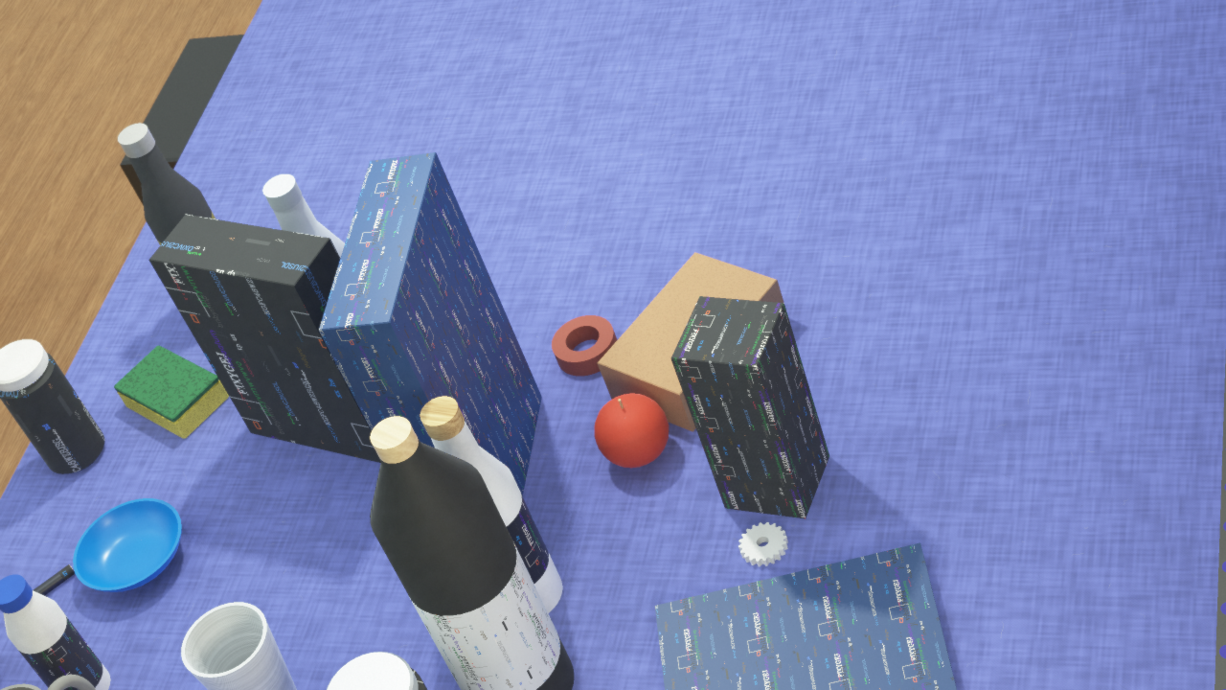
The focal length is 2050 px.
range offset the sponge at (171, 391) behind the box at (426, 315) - 0.4 m
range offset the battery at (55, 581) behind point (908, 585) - 0.3 m
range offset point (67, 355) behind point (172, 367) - 1.5 m
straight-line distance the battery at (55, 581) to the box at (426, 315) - 0.5 m
